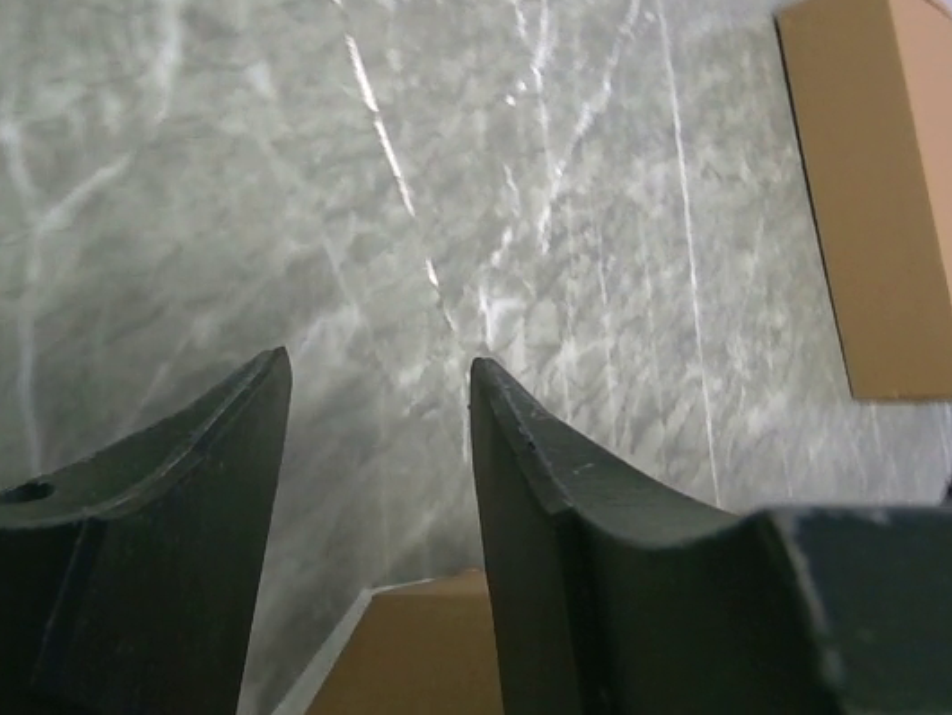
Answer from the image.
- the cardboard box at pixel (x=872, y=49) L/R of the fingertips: right
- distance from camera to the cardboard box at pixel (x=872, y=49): 16.4 inches
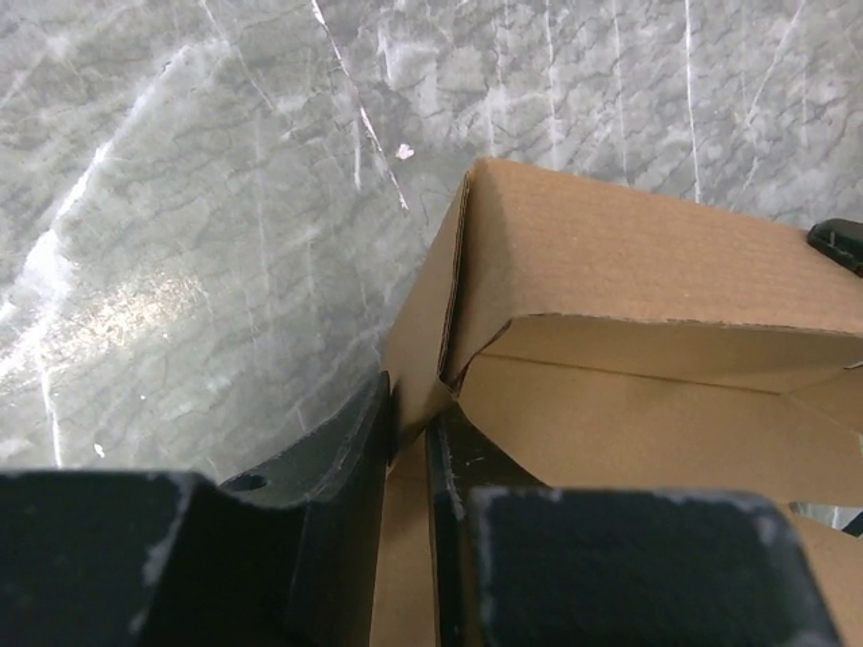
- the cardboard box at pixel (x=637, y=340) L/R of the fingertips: right
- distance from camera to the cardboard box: 7.0 inches
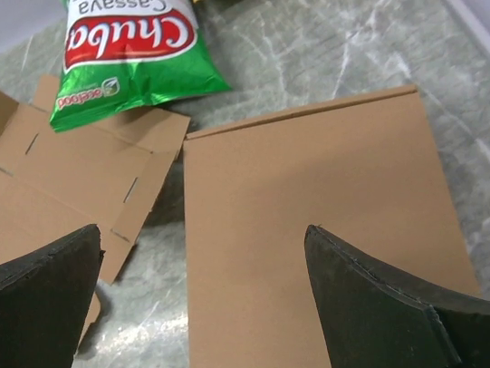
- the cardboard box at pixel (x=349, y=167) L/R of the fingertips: right
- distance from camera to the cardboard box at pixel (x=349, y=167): 9.8 inches
